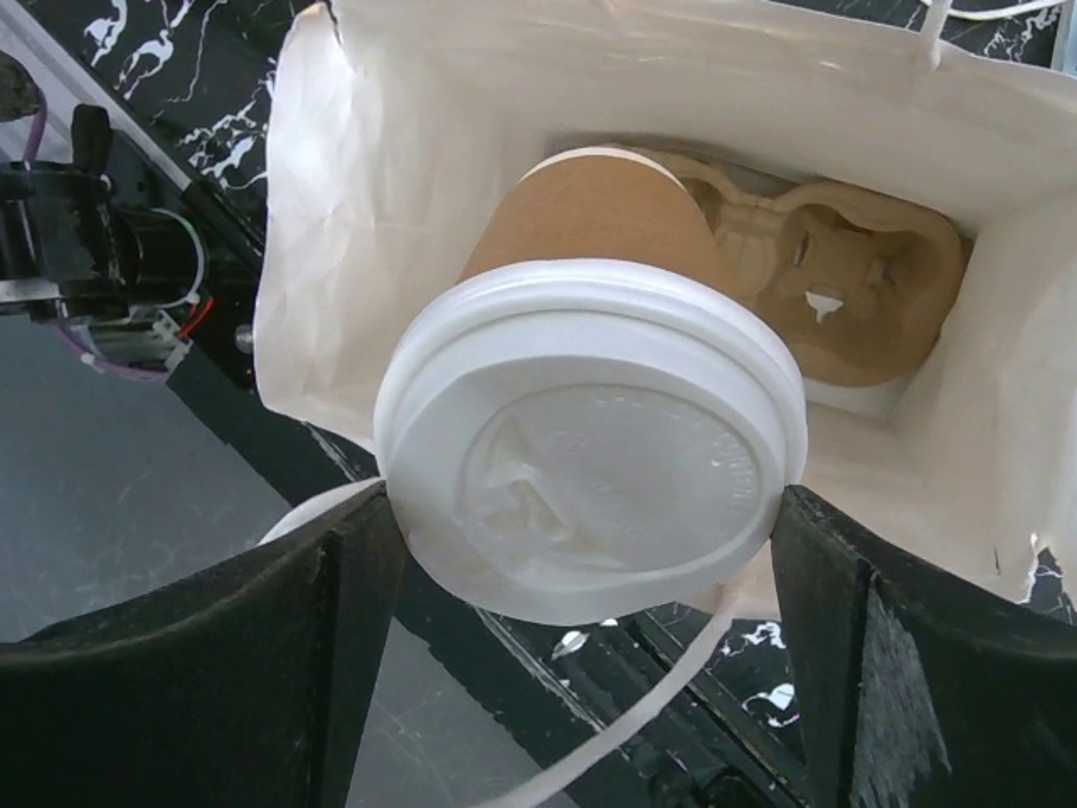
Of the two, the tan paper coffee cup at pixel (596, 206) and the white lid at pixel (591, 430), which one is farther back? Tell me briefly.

The tan paper coffee cup.

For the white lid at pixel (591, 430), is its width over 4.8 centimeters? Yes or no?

Yes

